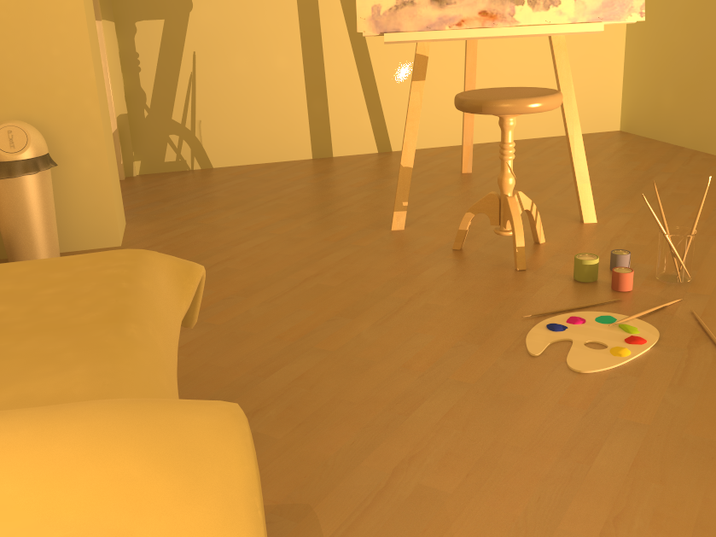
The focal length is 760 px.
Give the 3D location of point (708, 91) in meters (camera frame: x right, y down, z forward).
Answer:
(1.84, -0.93, 3.98)

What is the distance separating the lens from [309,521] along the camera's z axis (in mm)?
1322

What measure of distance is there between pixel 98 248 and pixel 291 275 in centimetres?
88

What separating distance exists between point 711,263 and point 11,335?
213 cm

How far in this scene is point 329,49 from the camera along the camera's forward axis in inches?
168

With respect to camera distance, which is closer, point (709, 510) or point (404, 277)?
point (709, 510)

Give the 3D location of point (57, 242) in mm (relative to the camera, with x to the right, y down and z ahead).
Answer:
(-1070, -91, 2686)

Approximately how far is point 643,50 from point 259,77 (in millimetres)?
2272

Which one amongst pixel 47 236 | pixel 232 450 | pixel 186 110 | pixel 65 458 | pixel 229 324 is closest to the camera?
pixel 65 458

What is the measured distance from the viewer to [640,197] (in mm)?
3256

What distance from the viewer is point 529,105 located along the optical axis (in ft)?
7.57

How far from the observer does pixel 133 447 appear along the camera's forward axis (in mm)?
711

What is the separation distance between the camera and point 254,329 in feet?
6.95

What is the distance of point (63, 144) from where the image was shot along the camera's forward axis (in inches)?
109

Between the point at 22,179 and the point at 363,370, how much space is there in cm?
142

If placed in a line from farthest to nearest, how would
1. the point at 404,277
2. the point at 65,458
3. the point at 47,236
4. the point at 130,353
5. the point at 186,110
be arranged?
the point at 186,110 → the point at 47,236 → the point at 404,277 → the point at 130,353 → the point at 65,458

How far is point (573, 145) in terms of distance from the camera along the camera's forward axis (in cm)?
289

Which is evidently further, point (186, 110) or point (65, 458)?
point (186, 110)

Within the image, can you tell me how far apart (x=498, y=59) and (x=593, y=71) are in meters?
0.64

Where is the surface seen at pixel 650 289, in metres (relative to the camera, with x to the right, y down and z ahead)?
(0.87, 0.06, 2.26)

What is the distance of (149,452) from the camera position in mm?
713

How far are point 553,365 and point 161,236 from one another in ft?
5.88
